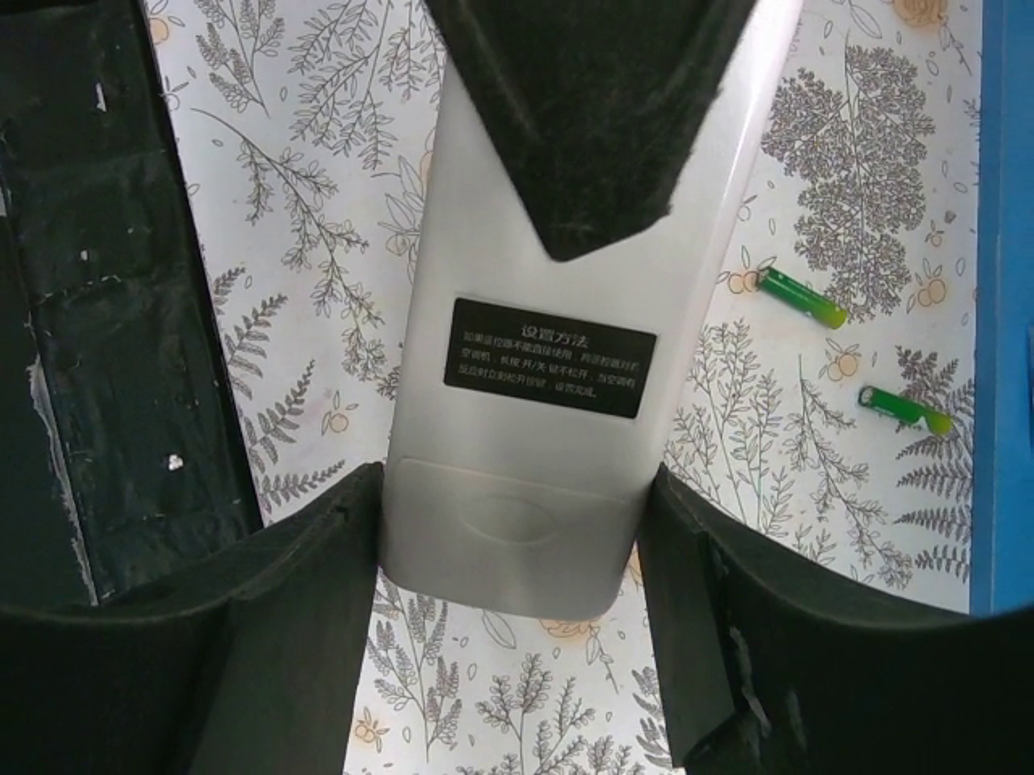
### Which of these two is further from the camera: the green battery at (819,307), the black label? Reply in plain English.
I think the green battery.

### the black label broader than 0.03 m
Write 1 for yes and 0 for no.
0

